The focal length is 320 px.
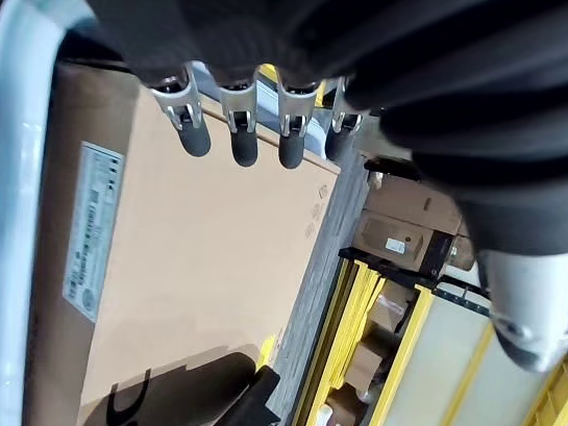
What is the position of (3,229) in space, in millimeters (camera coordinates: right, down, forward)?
(-187, 11, 214)

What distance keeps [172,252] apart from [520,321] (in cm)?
24.5

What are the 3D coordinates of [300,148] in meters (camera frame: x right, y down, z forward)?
(0.009, -0.034, 0.176)

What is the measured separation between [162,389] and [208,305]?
0.295ft

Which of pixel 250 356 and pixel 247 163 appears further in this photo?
pixel 250 356

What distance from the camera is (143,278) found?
0.25 metres

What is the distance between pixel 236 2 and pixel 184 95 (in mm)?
71

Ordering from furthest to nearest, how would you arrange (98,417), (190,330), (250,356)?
(250,356)
(190,330)
(98,417)

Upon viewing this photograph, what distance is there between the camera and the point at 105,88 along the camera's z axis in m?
0.21

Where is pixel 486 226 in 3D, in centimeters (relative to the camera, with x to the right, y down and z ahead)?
(4.0, 0.3, 6.5)

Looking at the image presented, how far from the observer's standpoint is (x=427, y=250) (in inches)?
72.42

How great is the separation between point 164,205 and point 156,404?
8.07 inches

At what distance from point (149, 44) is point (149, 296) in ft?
0.75

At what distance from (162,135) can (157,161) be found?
1.8cm

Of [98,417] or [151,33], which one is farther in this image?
[98,417]

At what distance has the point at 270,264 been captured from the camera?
0.42 m

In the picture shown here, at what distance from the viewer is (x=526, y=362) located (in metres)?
0.08

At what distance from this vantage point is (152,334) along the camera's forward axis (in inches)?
10.77

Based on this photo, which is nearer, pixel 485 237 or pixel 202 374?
pixel 485 237

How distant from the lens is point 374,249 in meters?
2.00

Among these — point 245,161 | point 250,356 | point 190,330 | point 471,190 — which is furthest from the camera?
point 250,356

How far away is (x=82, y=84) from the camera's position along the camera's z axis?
22.5 cm

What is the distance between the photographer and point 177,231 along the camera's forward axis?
267mm
